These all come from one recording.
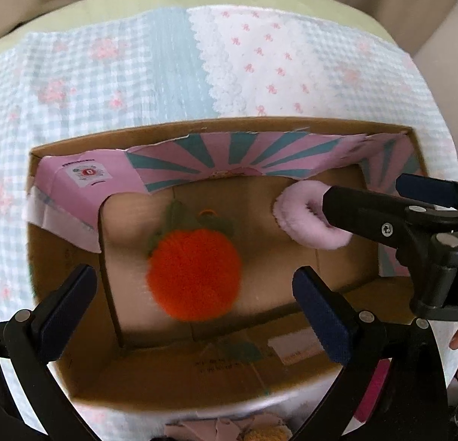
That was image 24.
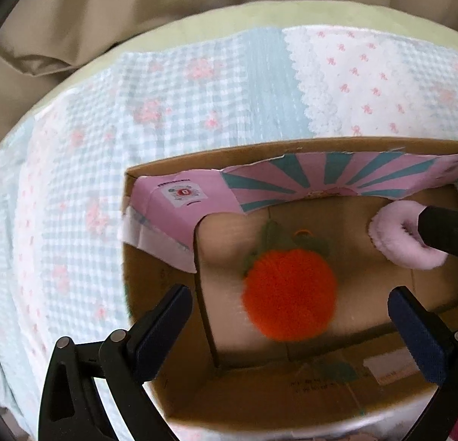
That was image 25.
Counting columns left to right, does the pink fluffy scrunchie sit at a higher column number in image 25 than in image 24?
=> yes
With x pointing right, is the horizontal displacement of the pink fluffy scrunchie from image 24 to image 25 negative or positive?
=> positive
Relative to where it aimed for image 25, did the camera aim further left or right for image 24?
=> right
